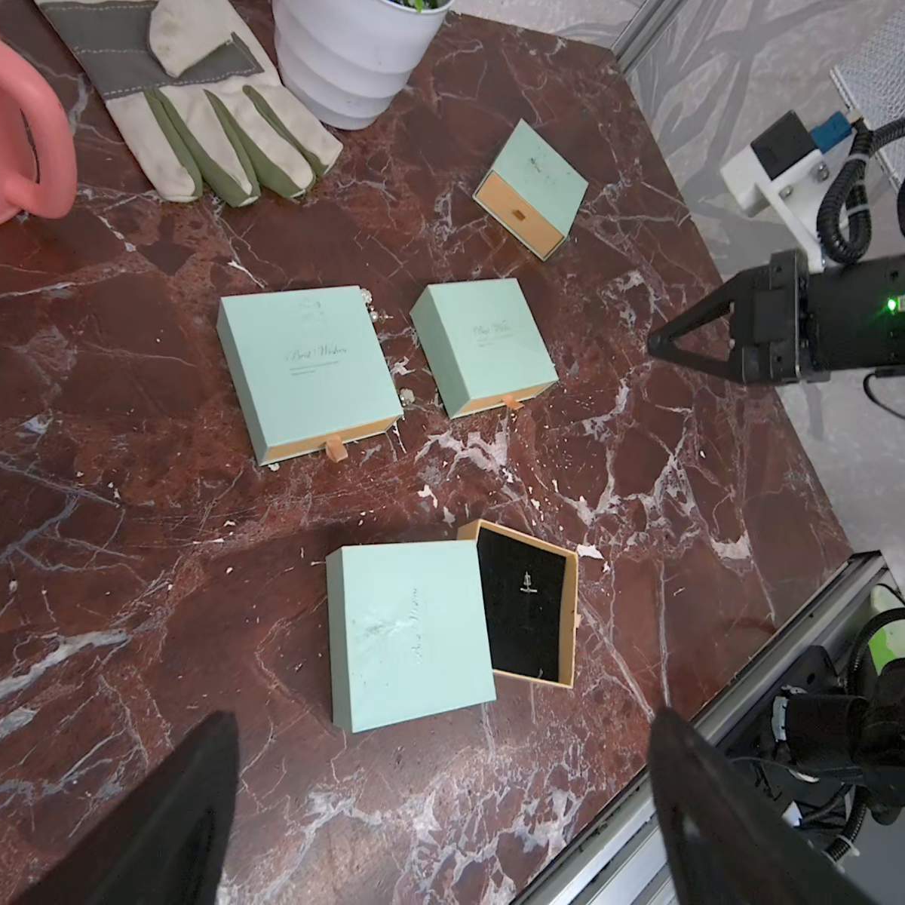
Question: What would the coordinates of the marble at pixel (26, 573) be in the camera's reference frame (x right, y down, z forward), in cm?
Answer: (-20.7, 5.7, 25.2)

